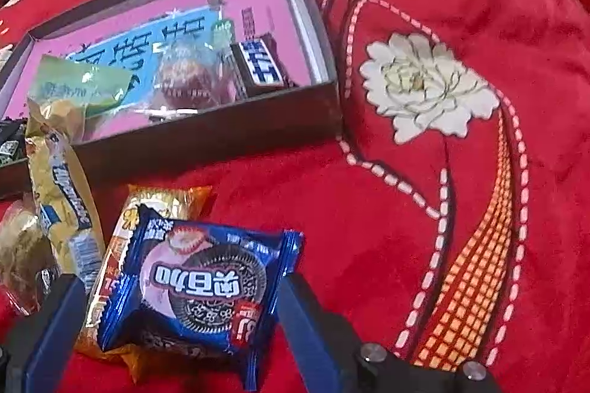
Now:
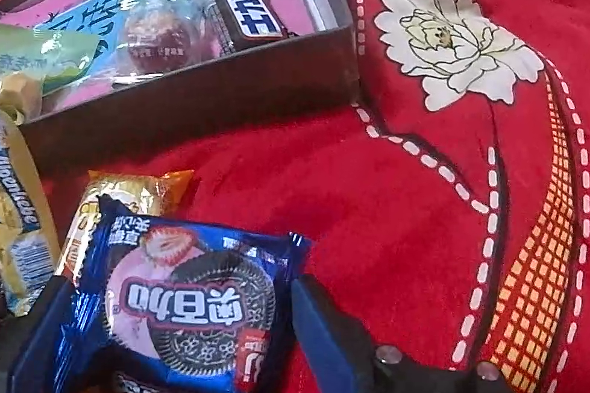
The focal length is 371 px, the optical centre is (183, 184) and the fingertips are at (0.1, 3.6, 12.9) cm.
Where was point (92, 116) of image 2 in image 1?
[133, 142]
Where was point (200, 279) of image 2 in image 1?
[209, 264]
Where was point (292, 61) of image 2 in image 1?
[290, 107]
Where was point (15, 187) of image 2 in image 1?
[73, 194]
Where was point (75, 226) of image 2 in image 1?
[119, 226]
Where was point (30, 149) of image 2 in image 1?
[82, 166]
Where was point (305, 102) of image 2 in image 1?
[299, 136]
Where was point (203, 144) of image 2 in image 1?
[220, 166]
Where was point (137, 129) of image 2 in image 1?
[169, 153]
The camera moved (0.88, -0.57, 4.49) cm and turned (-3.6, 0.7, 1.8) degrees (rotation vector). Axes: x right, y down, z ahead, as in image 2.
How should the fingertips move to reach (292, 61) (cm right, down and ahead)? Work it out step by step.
Match in image 1: (290, 107)
Lens distortion: too large to triangulate
Estimated depth ≈ 12.7 cm
Right of the camera ≈ 4.0 cm
Down from the camera ≈ -4.5 cm
Offset = (right, down, depth) − fingertips = (4.0, -4.5, 12.7) − (0.1, 3.6, 12.9) = (3.9, -8.1, -0.2) cm
Between the fingers? no
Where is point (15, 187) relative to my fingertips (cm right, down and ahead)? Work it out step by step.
Match in image 1: (73, 194)
Lens distortion: too large to triangulate
Estimated depth ≈ 13.7 cm
Right of the camera ≈ -6.7 cm
Down from the camera ≈ 0.1 cm
Offset = (right, down, depth) − fingertips = (-6.7, 0.1, 13.7) − (0.1, 3.6, 12.9) = (-6.8, -3.5, 0.8) cm
Between the fingers? no
